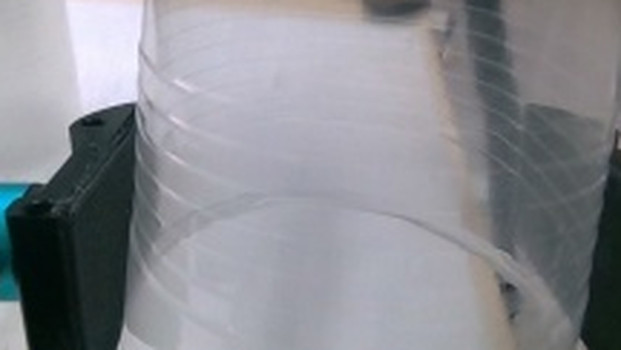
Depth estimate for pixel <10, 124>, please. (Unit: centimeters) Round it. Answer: 29 cm
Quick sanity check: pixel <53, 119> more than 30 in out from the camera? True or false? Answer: False
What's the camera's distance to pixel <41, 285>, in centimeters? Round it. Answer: 7 cm
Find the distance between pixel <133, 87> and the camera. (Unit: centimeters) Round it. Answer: 39 cm
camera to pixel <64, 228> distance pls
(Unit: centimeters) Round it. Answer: 7 cm
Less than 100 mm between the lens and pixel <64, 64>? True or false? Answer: False
